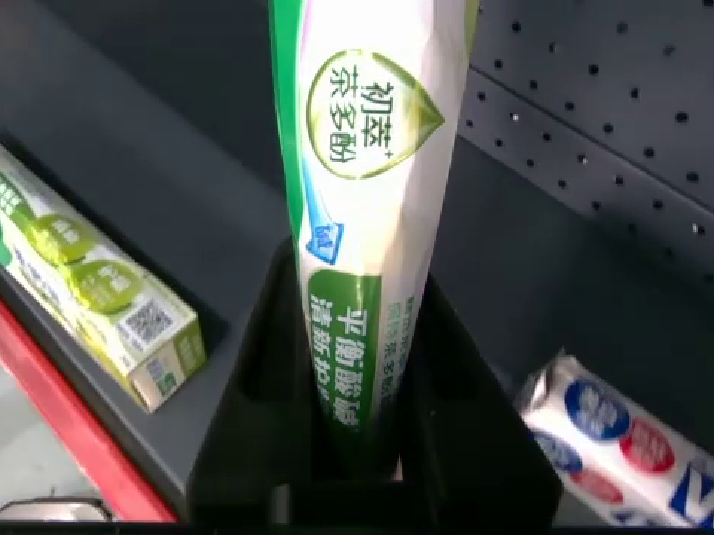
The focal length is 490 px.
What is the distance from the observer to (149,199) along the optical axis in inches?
11.45

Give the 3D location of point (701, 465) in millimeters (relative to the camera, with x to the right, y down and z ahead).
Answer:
(137, 80, 208)

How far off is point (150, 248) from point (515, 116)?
0.24 metres

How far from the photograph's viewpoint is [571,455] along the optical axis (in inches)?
8.53

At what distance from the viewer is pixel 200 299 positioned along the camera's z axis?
263 millimetres

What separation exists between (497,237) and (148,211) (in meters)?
0.22

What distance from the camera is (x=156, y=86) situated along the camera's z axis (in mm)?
345

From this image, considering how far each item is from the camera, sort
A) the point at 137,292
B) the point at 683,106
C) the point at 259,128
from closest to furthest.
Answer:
the point at 137,292
the point at 683,106
the point at 259,128

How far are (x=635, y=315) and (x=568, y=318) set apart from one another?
0.04 metres

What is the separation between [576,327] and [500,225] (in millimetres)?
76

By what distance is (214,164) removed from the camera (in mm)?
311

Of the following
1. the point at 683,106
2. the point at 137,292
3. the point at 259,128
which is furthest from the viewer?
the point at 259,128

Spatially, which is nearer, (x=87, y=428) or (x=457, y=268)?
(x=87, y=428)

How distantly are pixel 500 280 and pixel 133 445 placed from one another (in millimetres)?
221

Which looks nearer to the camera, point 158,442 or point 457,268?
point 158,442

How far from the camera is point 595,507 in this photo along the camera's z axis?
23.4cm

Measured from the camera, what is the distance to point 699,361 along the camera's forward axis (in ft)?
0.95

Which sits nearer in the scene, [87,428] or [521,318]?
[87,428]

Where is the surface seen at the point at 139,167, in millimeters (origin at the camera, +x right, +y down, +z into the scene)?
(-142, -65, 303)

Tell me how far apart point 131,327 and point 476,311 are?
18.6cm

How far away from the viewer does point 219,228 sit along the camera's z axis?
28.7 cm

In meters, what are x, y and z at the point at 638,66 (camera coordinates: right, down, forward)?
(0.144, -0.104, 0.263)

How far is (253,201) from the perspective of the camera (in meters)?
0.30
